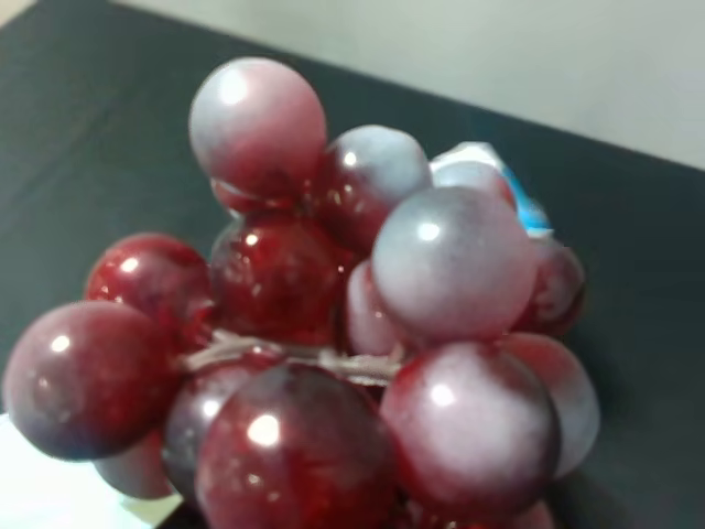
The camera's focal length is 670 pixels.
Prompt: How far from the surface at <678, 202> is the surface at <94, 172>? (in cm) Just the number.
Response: 40

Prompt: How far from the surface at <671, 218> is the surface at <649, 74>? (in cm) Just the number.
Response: 9

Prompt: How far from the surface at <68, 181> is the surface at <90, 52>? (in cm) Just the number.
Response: 15

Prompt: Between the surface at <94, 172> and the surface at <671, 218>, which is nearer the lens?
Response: surface at <671, 218>

